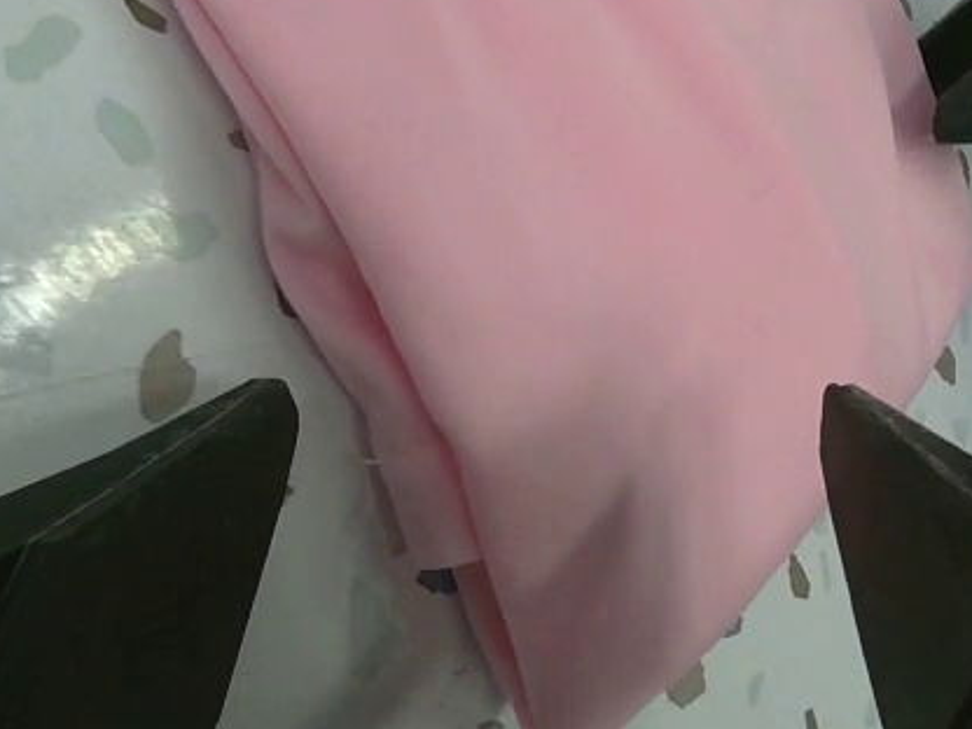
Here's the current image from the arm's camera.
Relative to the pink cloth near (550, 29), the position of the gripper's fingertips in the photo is lower.
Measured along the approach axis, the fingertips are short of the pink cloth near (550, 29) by 2.8 inches.
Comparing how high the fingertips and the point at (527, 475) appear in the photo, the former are higher.
